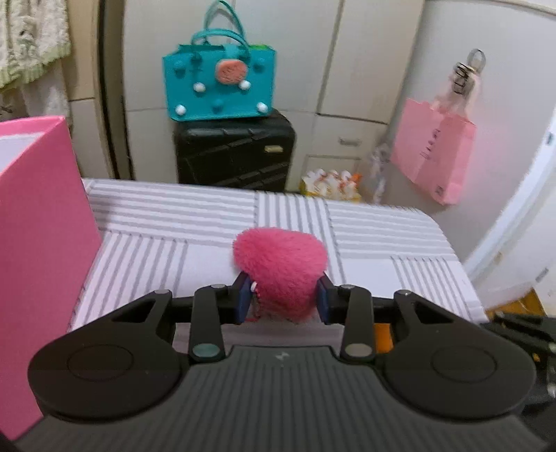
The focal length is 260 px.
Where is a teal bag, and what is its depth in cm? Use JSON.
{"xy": [226, 80], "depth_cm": 58.5}
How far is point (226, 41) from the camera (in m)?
0.665
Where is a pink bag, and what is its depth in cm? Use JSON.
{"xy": [433, 145], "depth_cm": 68.9}
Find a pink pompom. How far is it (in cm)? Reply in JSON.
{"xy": [286, 263], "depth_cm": 14.1}
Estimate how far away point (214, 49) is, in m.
0.564
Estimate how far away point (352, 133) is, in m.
1.012
